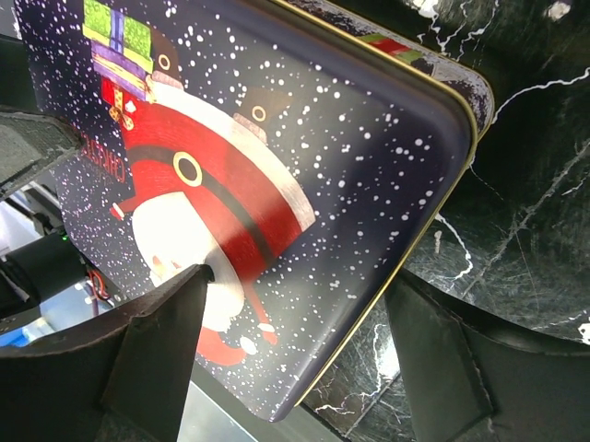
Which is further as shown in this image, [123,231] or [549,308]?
[123,231]

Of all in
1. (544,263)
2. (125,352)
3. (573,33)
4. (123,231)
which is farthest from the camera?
(123,231)

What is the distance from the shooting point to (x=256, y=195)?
4.42 inches

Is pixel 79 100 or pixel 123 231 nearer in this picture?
pixel 79 100

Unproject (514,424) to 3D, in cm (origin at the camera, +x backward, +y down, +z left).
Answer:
(-6.3, 3.6, -3.8)

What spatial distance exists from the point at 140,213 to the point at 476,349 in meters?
0.135

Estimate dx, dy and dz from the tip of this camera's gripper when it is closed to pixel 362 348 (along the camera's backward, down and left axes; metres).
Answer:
(-0.070, 0.056, -0.041)

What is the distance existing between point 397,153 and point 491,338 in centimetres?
4.4

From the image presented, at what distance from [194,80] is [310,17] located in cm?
3.7

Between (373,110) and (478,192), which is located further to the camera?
(478,192)

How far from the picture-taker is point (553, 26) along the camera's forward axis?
4.10 inches

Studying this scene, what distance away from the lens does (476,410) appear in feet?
0.237

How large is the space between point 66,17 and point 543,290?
0.658 feet

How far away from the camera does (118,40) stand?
11.4cm

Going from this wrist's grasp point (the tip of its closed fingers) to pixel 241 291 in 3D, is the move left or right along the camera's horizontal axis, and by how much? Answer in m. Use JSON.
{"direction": "left", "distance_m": 0.020}

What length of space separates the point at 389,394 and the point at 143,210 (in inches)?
7.15

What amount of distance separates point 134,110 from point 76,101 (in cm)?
3.8

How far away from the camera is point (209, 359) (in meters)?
0.179

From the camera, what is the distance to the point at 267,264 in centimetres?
12.4

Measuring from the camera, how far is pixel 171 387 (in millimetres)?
107

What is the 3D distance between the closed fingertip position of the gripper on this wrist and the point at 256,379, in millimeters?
56

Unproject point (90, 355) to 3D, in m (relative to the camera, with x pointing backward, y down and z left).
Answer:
(-0.066, 0.024, 0.038)

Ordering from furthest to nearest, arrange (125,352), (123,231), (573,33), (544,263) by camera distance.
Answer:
(123,231)
(544,263)
(573,33)
(125,352)

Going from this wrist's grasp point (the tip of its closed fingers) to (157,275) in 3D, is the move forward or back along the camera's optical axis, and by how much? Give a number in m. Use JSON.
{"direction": "forward", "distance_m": 0.020}

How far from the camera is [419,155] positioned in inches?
3.26

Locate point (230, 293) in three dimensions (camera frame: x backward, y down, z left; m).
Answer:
(-0.145, 0.027, 0.028)

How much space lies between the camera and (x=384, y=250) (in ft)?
0.322
